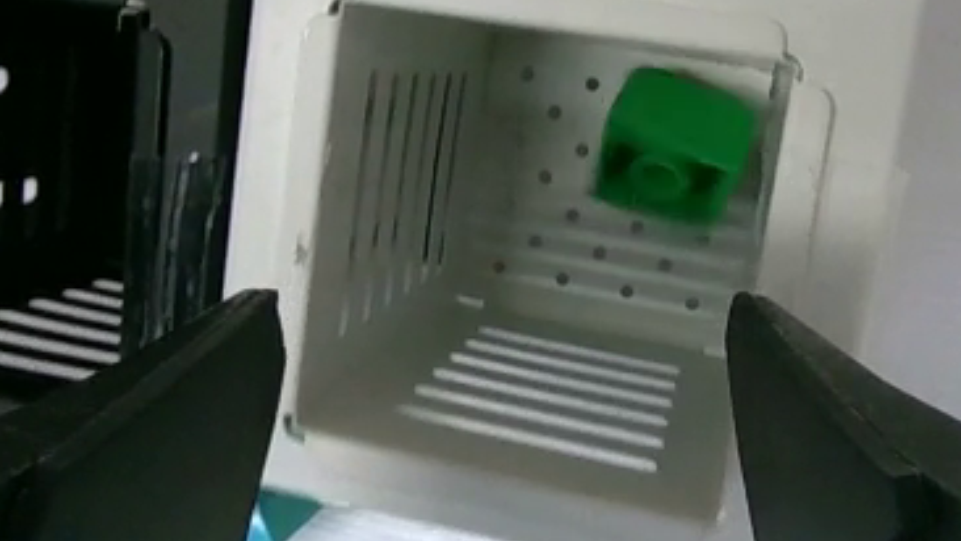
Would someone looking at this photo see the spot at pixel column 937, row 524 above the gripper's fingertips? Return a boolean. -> False.
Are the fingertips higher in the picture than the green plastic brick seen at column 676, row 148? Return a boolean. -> False.
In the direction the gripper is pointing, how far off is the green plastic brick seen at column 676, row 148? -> Still 8.1 centimeters.
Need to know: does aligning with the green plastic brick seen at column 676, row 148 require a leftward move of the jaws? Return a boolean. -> false
